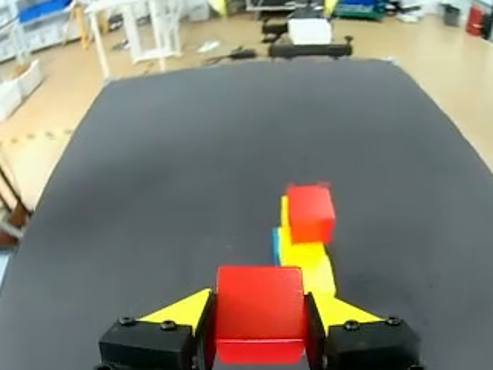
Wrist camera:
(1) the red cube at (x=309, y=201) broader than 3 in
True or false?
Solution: False.
